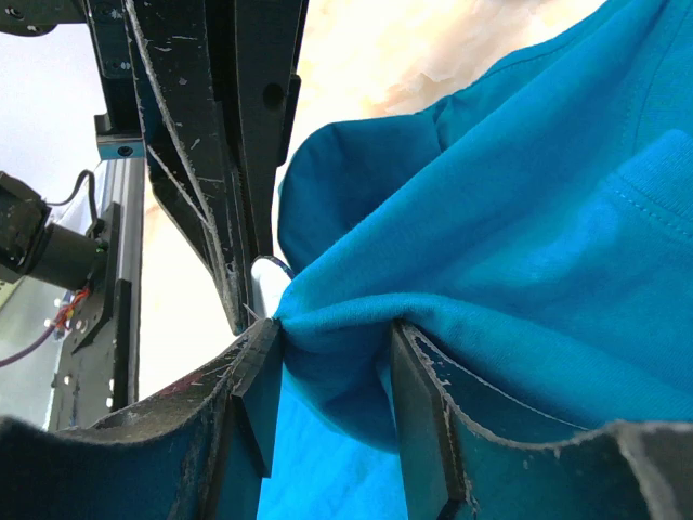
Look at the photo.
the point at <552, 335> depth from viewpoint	0.121 m
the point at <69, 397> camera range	0.435 m
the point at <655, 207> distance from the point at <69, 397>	0.483 m
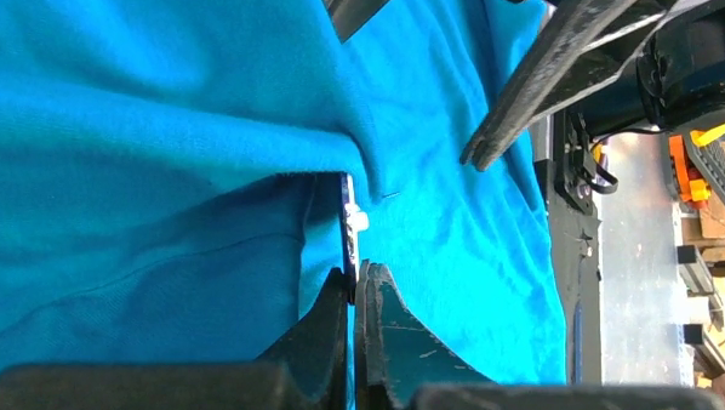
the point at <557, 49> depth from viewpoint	0.125 m
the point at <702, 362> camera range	0.825 m
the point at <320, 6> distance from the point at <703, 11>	0.377 m
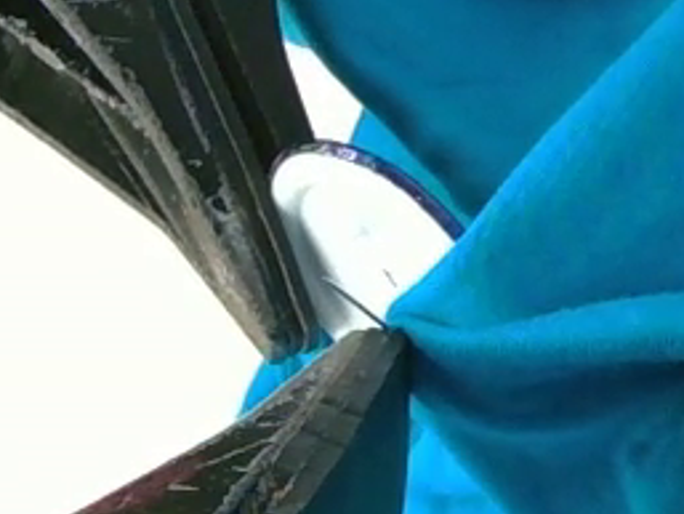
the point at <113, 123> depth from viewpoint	0.180 m
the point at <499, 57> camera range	0.184 m
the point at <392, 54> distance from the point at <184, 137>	0.037 m
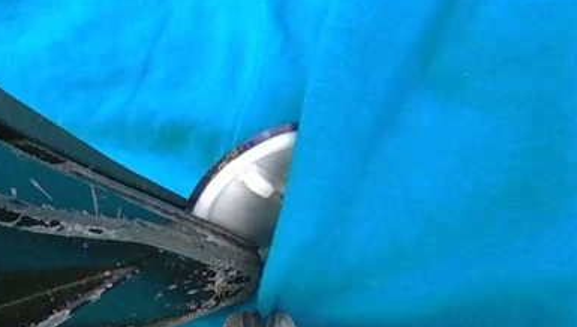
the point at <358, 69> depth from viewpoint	0.142 m
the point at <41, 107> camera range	0.181 m
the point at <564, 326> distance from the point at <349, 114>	0.064 m
